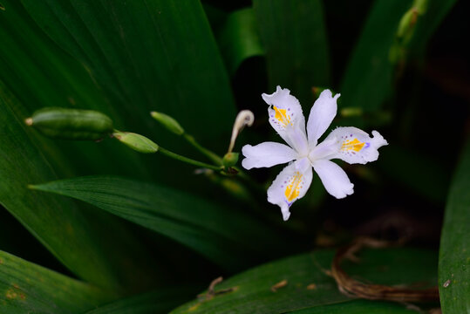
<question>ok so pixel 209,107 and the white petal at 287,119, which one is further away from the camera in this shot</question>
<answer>Comparing how far pixel 209,107 and the white petal at 287,119 are from the camera, the farther is pixel 209,107.</answer>
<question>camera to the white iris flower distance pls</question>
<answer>The range from the camera to the white iris flower is 243 millimetres.</answer>
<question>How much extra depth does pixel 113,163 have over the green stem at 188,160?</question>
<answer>Depth-wise, pixel 113,163 exceeds the green stem at 188,160 by 39 millimetres.</answer>
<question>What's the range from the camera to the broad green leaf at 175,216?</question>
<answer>The camera is separated from the broad green leaf at 175,216 by 264 millimetres.</answer>
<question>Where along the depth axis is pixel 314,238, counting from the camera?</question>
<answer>Seen from the camera, pixel 314,238 lies at a depth of 324 millimetres.</answer>
